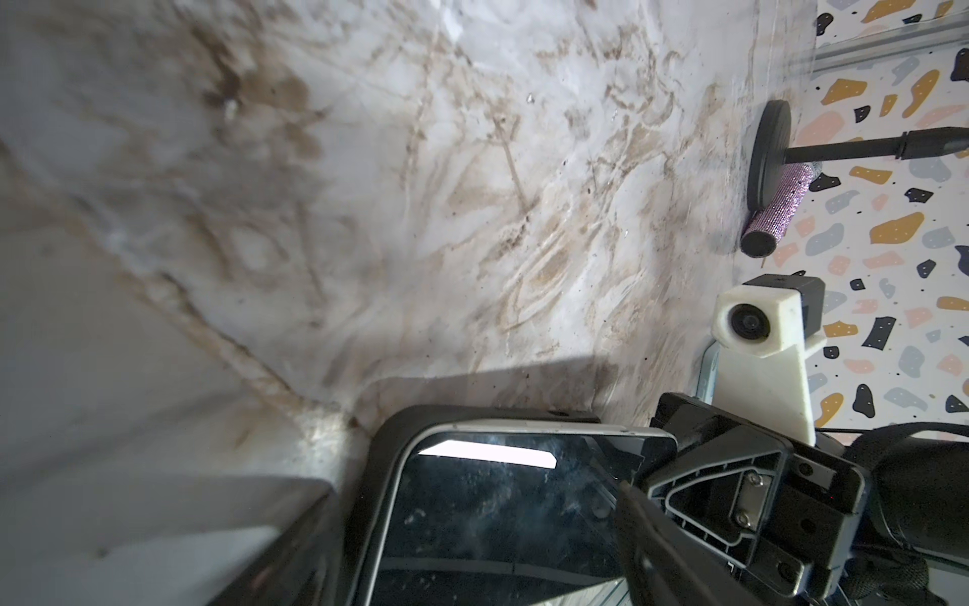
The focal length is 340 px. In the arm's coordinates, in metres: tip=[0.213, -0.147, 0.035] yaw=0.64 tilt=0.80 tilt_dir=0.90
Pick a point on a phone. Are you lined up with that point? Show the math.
Phone: pixel (497, 525)
Going straight down, the gripper lands at: (448, 493)
Offset right in the picture: about 0.018 m
Offset up in the picture: about -0.021 m
Picture right, in the arm's axes = (cos(yaw), sin(yaw)) = (cos(0.64), sin(0.64)) = (0.802, 0.597)
Picture up, in the arm's axes = (-sin(yaw), cos(yaw)) = (-0.597, 0.802)
Move = offset right * picture right + offset up * picture up = 0.018 * (0.802, 0.597) + (-0.021) * (-0.597, 0.802) = (0.027, -0.006) m
Target = tip + move = (0.213, -0.147) + (0.027, -0.006) = (0.240, -0.153) m
Length of the move = sqrt(0.027^2 + (-0.006)^2) = 0.028 m
Lined up (within 0.02 m)? 0.028 >= 0.02, so no
